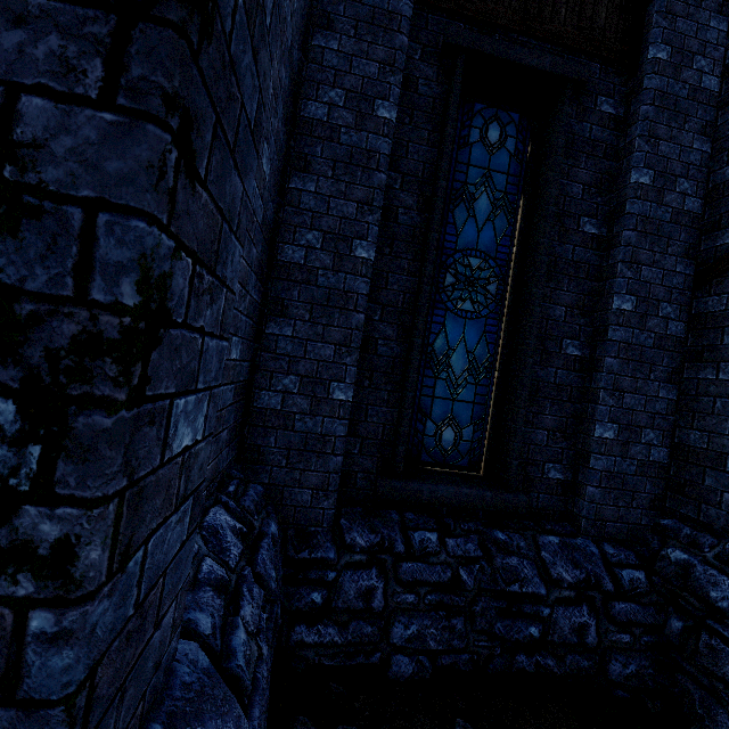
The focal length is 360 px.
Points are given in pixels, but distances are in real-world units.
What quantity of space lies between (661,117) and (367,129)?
350 centimetres

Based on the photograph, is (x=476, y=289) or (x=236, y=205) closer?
(x=236, y=205)

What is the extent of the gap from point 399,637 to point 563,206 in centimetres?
501

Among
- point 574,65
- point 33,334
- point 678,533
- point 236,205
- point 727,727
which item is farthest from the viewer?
point 574,65

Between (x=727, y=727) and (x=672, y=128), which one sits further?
(x=672, y=128)

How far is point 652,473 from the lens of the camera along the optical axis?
4.24m

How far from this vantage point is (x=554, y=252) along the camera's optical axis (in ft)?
14.4

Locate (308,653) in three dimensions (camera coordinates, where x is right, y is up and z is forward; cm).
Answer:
(-50, -258, 325)

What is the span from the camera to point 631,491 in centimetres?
420

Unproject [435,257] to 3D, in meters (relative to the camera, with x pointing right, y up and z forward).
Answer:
(0.86, 1.28, 4.39)

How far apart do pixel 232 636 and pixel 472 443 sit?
3405mm

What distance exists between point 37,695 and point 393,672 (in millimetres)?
3488

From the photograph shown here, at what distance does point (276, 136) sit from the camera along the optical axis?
322 cm

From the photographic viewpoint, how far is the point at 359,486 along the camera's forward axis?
13.3 ft

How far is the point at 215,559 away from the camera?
7.28ft

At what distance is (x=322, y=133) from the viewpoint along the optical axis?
372cm

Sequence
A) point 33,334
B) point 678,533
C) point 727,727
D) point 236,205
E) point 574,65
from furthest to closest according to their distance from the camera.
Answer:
1. point 574,65
2. point 678,533
3. point 727,727
4. point 236,205
5. point 33,334

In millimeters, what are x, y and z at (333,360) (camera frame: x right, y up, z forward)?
(-321, 41, 3738)

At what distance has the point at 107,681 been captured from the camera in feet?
2.75

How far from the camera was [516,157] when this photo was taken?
4.63 m

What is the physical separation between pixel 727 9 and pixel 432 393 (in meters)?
5.82

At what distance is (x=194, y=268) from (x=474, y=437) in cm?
419
